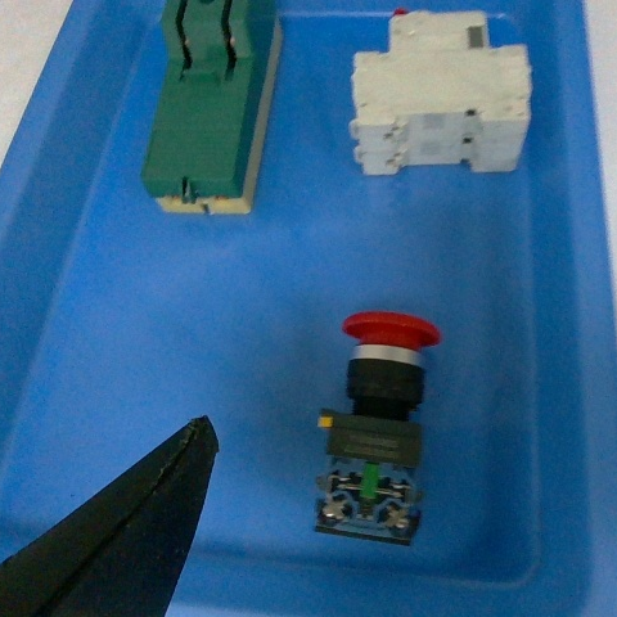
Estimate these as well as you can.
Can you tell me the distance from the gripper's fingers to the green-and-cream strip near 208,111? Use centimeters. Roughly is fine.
19 cm

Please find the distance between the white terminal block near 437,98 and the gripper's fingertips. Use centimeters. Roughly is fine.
17 cm

